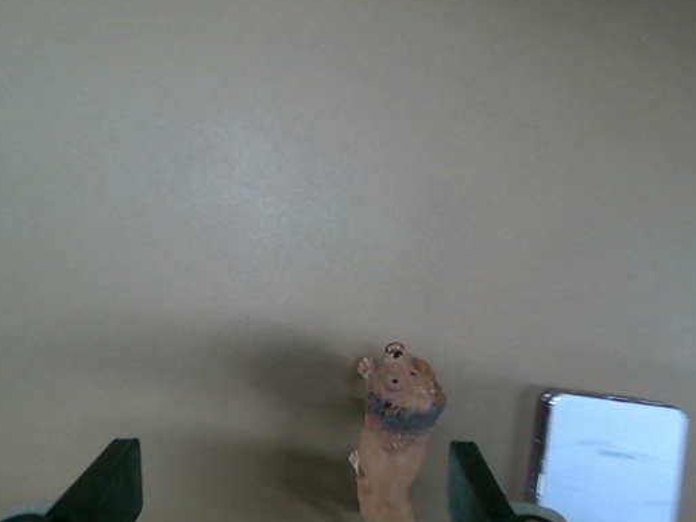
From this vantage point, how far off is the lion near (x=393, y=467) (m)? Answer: About 0.243 meters.
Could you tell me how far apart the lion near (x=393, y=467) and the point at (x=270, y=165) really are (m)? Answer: About 0.163 meters.
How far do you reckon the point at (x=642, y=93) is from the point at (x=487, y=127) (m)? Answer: About 0.091 meters.
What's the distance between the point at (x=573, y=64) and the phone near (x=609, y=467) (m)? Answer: About 0.219 meters.
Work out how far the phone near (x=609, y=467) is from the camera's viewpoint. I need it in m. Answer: About 0.278 meters.
